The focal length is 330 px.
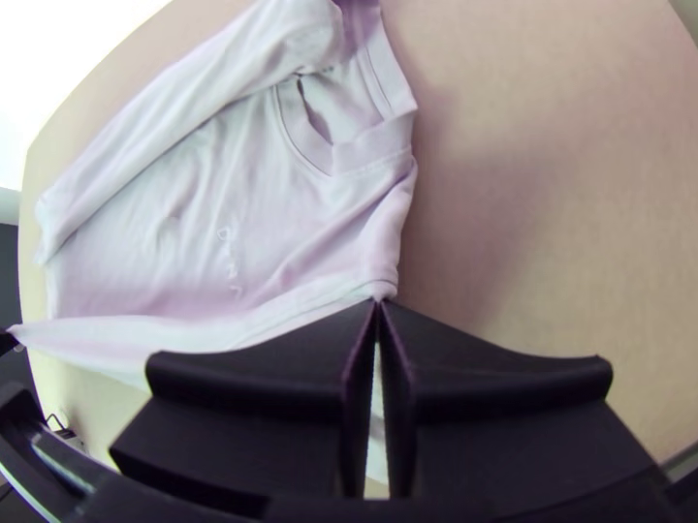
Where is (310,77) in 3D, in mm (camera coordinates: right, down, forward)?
(-31, -136, 221)

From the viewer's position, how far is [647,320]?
148 millimetres

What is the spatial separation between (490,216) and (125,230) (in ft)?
1.128

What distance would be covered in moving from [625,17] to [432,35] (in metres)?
0.172

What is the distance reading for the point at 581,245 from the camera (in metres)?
0.166

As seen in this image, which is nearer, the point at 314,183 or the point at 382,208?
the point at 382,208

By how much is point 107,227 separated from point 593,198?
46.3 centimetres

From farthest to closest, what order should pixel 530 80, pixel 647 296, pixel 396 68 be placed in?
pixel 396 68 > pixel 530 80 > pixel 647 296

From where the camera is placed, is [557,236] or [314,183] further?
[314,183]

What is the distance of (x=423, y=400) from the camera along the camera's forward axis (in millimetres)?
39

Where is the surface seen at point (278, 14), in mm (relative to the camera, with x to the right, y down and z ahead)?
(-55, -174, 187)

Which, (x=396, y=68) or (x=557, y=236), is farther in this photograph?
(x=396, y=68)

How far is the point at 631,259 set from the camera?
0.502 ft

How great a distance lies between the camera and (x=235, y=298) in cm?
24.3

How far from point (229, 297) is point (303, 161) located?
0.118m

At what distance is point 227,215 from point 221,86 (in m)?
0.101

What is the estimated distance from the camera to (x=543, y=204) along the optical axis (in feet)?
0.570

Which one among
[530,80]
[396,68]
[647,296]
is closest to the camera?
[647,296]

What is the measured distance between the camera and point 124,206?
0.984ft

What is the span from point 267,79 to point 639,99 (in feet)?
0.907

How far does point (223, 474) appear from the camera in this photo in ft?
0.103

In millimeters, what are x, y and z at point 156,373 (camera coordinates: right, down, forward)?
(-28, 17, 41)

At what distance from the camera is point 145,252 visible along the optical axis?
284mm
